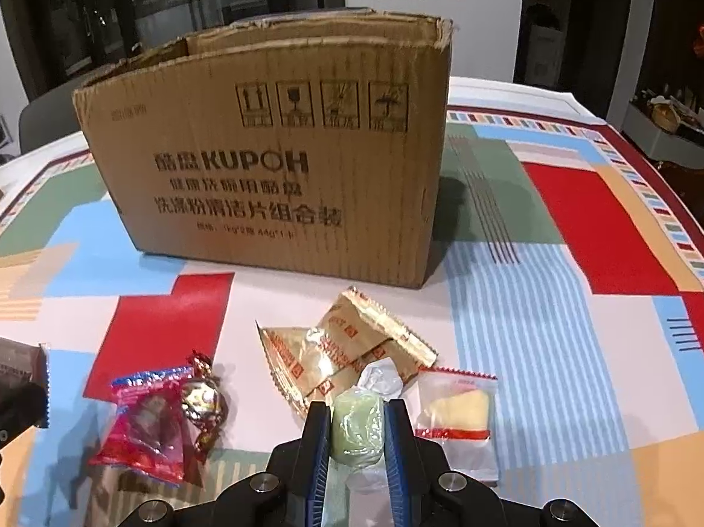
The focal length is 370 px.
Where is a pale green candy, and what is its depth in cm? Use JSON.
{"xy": [355, 430], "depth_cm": 11.4}
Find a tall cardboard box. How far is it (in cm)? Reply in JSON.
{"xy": [275, 142], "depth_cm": 16.9}
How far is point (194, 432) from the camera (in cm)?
17.3
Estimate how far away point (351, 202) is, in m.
0.190
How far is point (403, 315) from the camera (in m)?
0.227
